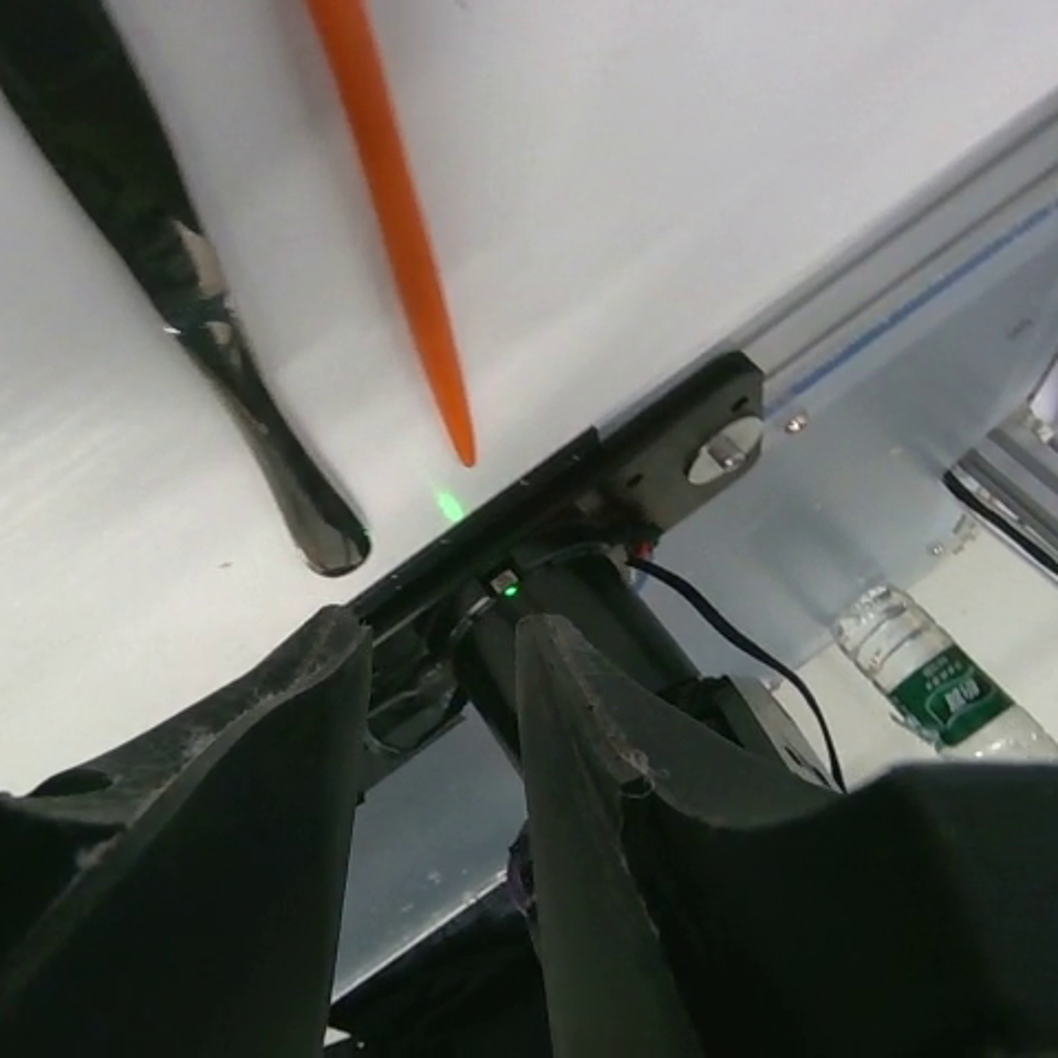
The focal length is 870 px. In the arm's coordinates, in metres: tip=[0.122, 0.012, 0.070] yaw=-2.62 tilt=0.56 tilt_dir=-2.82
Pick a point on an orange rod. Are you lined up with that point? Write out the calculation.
Orange rod: at (402, 203)
Spot straight below the gripper: (299, 414)
Offset right in the picture ≈ 0.022 m
Offset up in the picture ≈ 0.045 m
Picture right, in the arm's axes = (cos(yaw), sin(yaw)) = (cos(-2.62), sin(-2.62)) = (-0.867, -0.498)
Picture up, in the arm's axes = (-sin(yaw), cos(yaw)) = (0.498, -0.867)
Move = offset right · picture right + offset up · picture up = 0.022 · (-0.867, -0.498) + 0.045 · (0.498, -0.867) = (0.003, -0.050) m
New position = tip + move = (0.122, 0.012) + (0.003, -0.050) = (0.125, -0.038) m
Length of the move = √(0.003² + (-0.050)²) = 0.050 m
Lined up (within 0.02 m)? 0.050 ≥ 0.02, so no
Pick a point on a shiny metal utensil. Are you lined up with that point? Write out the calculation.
Shiny metal utensil: at (54, 54)
Spot straight below the gripper: (299, 414)
Offset right in the picture ≈ -0.021 m
Offset up in the picture ≈ 0.079 m
Picture right, in the arm's axes = (cos(yaw), sin(yaw)) = (cos(-2.62), sin(-2.62)) = (-0.867, -0.498)
Picture up, in the arm's axes = (-sin(yaw), cos(yaw)) = (0.498, -0.867)
Move = offset right · picture right + offset up · picture up = -0.021 · (-0.867, -0.498) + 0.079 · (0.498, -0.867) = (0.058, -0.058) m
New position = tip + move = (0.122, 0.012) + (0.058, -0.058) = (0.180, -0.046) m
Length of the move = √(0.058² + (-0.058)²) = 0.082 m
Lined up (within 0.02 m)? 0.082 ≥ 0.02, so no
